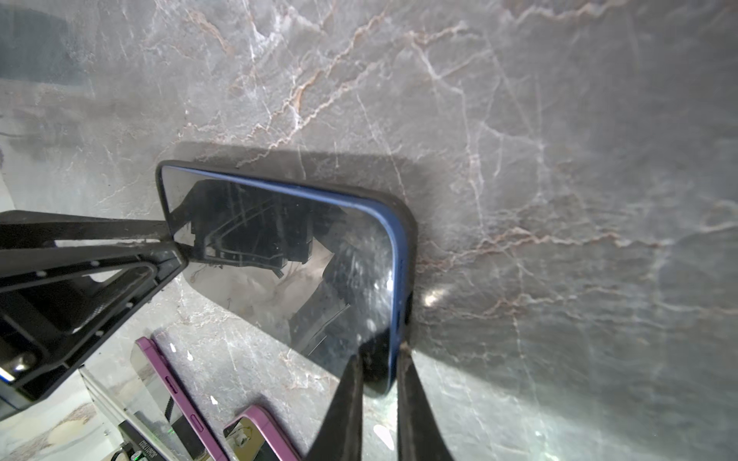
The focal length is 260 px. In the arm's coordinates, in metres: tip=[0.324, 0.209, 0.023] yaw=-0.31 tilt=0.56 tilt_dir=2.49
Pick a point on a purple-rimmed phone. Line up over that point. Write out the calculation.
Purple-rimmed phone: pixel (190, 418)
Where the gripper would land: (379, 364)
Offset right in the image ≈ -0.204 m
Offset up in the image ≈ -0.158 m
Image right, in the arm's axes = (cos(yaw), sin(yaw)) = (cos(-0.31), sin(-0.31)) = (0.952, -0.305)
Image up, in the arm's axes = (-sin(yaw), cos(yaw)) = (0.305, 0.952)
Move = offset right × image right + offset up × image up = -0.204 × (0.952, -0.305) + (-0.158) × (0.305, 0.952) = (-0.242, -0.088) m
New position = tip + move = (0.324, 0.209) + (-0.242, -0.088) = (0.082, 0.121) m
Distance to move = √((-0.242)² + (-0.088)²) = 0.258 m
Lined up before the move (within 0.02 m)? 0.258 ≥ 0.02, so no
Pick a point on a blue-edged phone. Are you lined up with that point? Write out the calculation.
Blue-edged phone: pixel (301, 253)
Where the gripper would land: (379, 364)
Offset right in the image ≈ -0.034 m
Offset up in the image ≈ 0.035 m
Image right, in the arm's axes = (cos(yaw), sin(yaw)) = (cos(-0.31), sin(-0.31)) = (0.952, -0.305)
Image up, in the arm's axes = (-sin(yaw), cos(yaw)) = (0.305, 0.952)
Move = offset right × image right + offset up × image up = -0.034 × (0.952, -0.305) + 0.035 × (0.305, 0.952) = (-0.022, 0.044) m
New position = tip + move = (0.324, 0.209) + (-0.022, 0.044) = (0.302, 0.253) m
Distance to move = √((-0.022)² + 0.044²) = 0.049 m
Lined up (within 0.02 m)? 0.049 ≥ 0.02, so no
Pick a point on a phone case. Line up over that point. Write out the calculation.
Phone case: pixel (144, 343)
Where the gripper would land: (379, 364)
Offset right in the image ≈ -0.261 m
Offset up in the image ≈ -0.102 m, ignoring height (the point only appears above the landing spot because of the viewpoint)
Image right, in the arm's axes = (cos(yaw), sin(yaw)) = (cos(-0.31), sin(-0.31)) = (0.952, -0.305)
Image up, in the arm's axes = (-sin(yaw), cos(yaw)) = (0.305, 0.952)
Move = offset right × image right + offset up × image up = -0.261 × (0.952, -0.305) + (-0.102) × (0.305, 0.952) = (-0.280, -0.017) m
New position = tip + move = (0.324, 0.209) + (-0.280, -0.017) = (0.044, 0.192) m
Distance to move = √((-0.280)² + (-0.017)²) = 0.281 m
Lined up before the move (within 0.02 m)? 0.281 ≥ 0.02, so no
